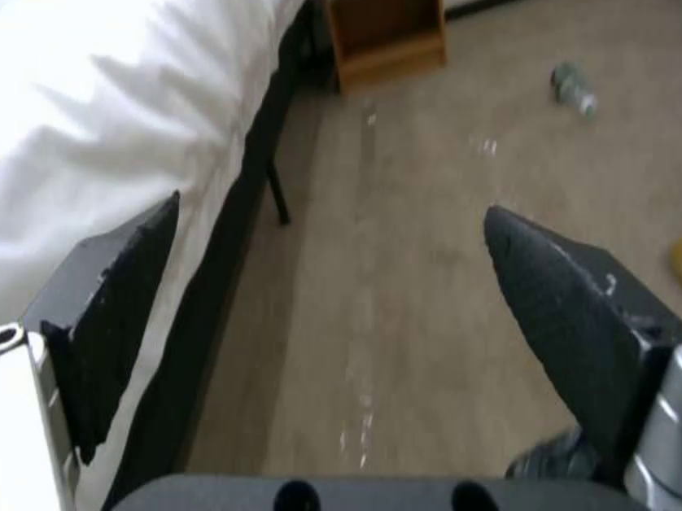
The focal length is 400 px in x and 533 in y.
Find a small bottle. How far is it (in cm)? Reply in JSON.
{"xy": [574, 89], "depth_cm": 105.2}
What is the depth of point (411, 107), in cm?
134.8
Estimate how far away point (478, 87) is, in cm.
128.8
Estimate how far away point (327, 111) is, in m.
1.534
